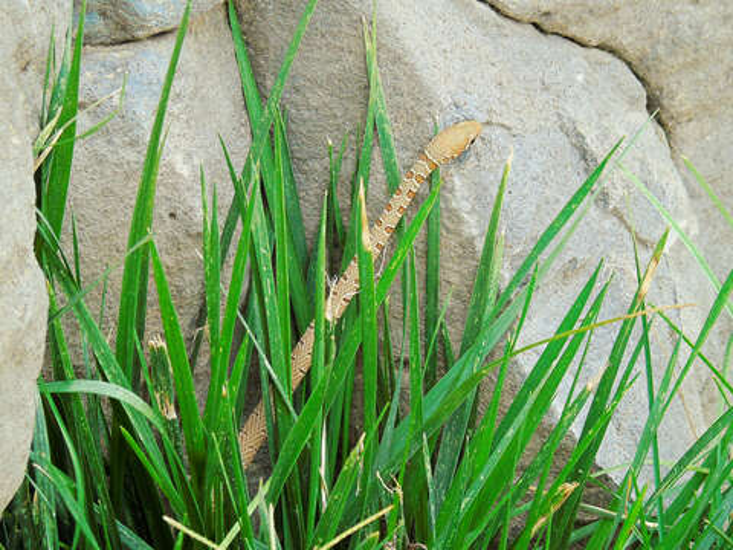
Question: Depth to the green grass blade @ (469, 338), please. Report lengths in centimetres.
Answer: 80.1 centimetres

